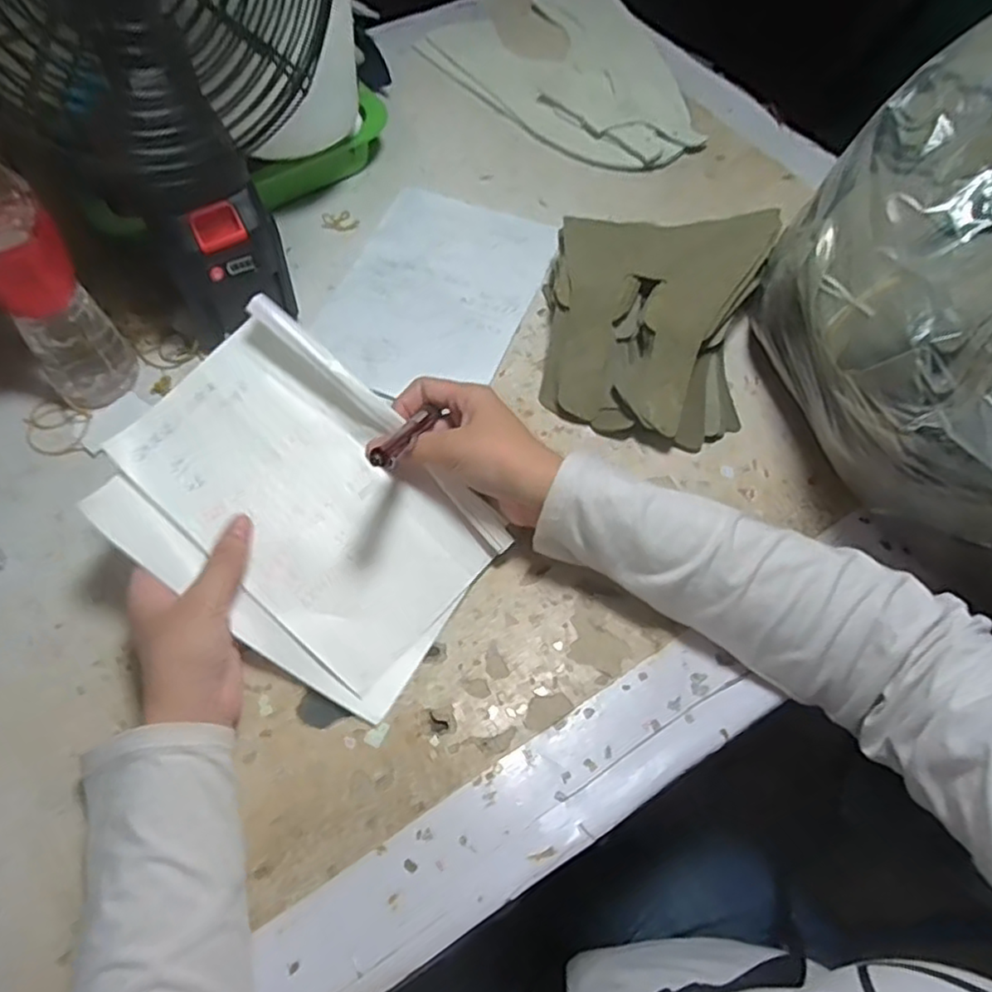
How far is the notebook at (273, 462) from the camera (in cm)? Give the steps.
Opposite edges: (108, 439), (402, 692)
Actual size ≈ 22.4 cm
Size in the image = √((402 − 108)² + (692 − 439)²) = 388 px
Focal length ≈ 670 px
Depth = focal length × actual size / size in the image = 670 × 22.4 / 388 = 38.7 cm
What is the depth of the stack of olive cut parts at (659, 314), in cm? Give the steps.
Opposite edges: (688, 223), (687, 451)
Actual size ≈ 16.1 cm
Size in the image = √((688 − 687)² + (451 − 223)²) = 228 px
Depth = focal length × actual size / size in the image = 670 × 16.1 / 228 = 47.3 cm
